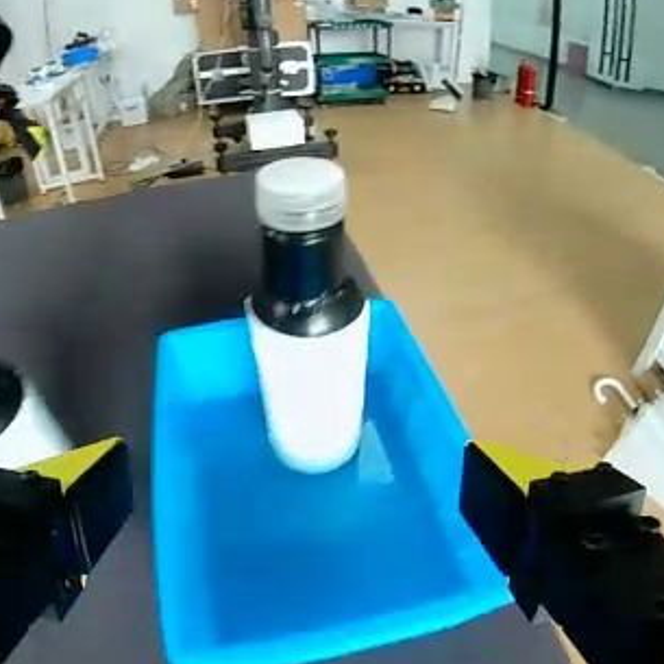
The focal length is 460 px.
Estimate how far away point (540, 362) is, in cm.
138.9
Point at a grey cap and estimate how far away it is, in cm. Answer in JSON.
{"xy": [301, 192], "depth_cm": 18.9}
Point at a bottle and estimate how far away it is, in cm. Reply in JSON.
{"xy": [305, 312], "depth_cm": 21.8}
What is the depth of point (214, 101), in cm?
323.2
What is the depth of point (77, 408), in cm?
34.5
